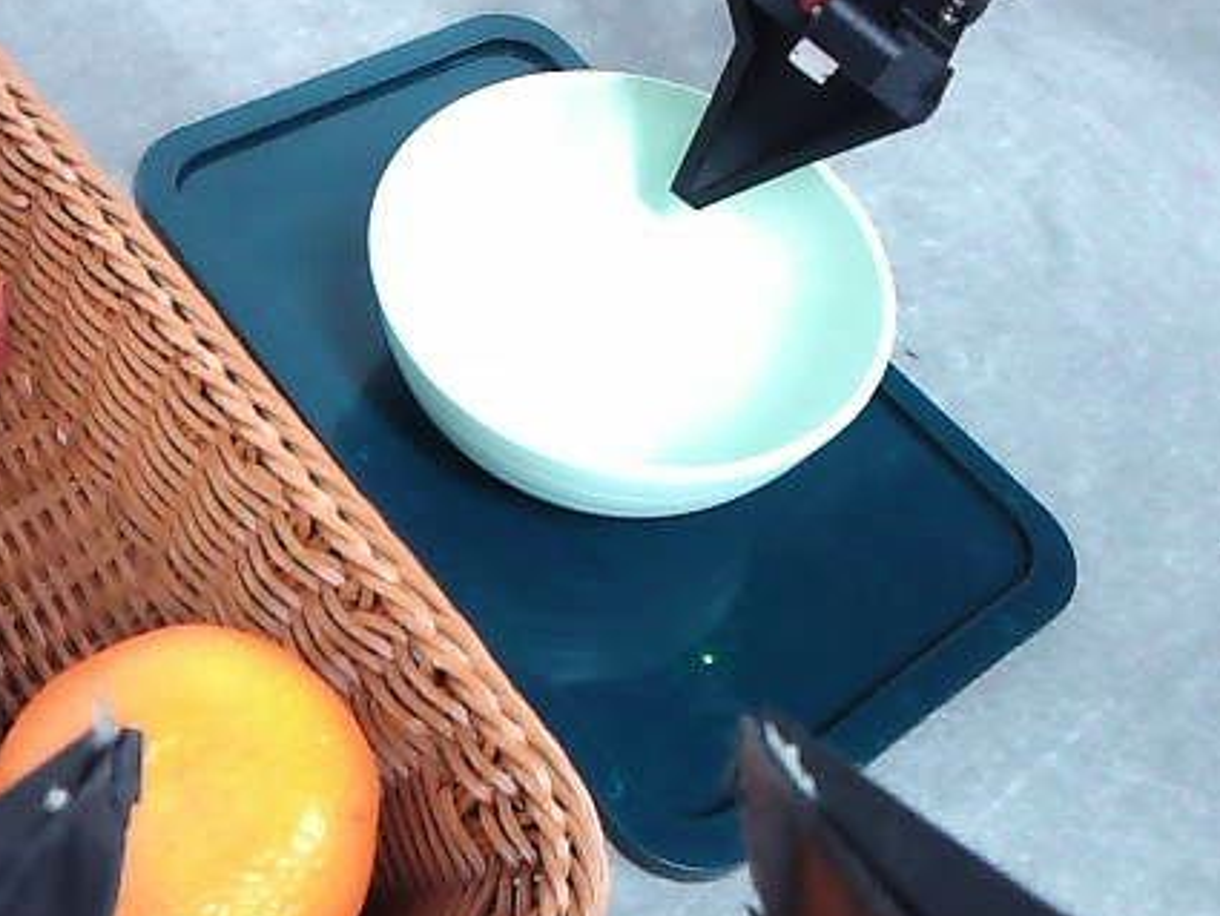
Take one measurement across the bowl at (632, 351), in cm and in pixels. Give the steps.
Actual size: about 13.6 cm
Opposite edges: (395, 159), (839, 430)
Apparent size = sqrt((839 - 395)^2 + (430 - 159)^2) = 520 px
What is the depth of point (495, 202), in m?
0.386
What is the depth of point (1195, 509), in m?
0.397
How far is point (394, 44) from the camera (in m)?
0.462
